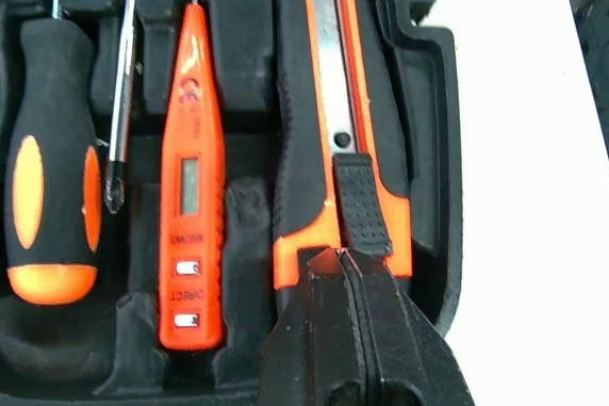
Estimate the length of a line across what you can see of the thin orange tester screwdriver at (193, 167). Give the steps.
Physical size: about 1.7 cm
Edge pixels: (162, 167), (224, 168)
Size in the image = sqrt((224 - 162)^2 + (168 - 167)^2) = 62 px
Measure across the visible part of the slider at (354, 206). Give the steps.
Physical size: about 1.1 cm
Edge pixels: (340, 210), (379, 201)
Size in the image = sqrt((379 - 340)^2 + (210 - 201)^2) = 40 px
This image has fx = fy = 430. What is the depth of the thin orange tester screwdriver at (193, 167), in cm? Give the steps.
Distance from the camera = focal length * physical size / size in the image = 430 * 1.7 / 62 = 11.8 cm
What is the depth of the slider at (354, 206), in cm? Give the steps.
Distance from the camera = focal length * physical size / size in the image = 430 * 1.1 / 40 = 11.8 cm
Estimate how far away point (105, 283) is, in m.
0.123
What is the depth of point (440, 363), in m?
0.063
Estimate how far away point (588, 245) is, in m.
0.147
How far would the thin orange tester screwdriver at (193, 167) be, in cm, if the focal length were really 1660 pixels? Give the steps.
Distance from the camera = focal length * physical size / size in the image = 1660 * 1.7 / 62 = 45.5 cm
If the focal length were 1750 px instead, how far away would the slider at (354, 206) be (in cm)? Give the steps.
Distance from the camera = focal length * physical size / size in the image = 1750 * 1.1 / 40 = 48.1 cm
